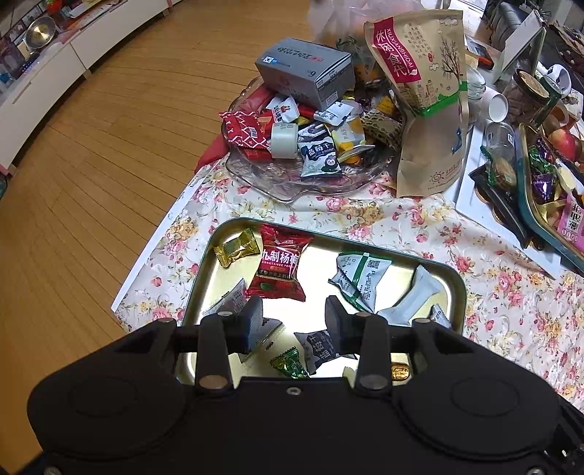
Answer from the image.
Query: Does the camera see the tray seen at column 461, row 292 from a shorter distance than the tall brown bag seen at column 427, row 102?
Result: no
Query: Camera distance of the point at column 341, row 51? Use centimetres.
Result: 31.1 cm
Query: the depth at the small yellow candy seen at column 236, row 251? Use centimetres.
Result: 32.1 cm
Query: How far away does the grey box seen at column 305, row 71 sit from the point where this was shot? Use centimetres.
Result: 31.1 cm
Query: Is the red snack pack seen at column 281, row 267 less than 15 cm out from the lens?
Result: no
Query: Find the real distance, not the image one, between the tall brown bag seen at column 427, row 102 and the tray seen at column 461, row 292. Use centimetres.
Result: 22.6 cm
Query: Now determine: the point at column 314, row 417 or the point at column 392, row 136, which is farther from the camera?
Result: the point at column 392, row 136
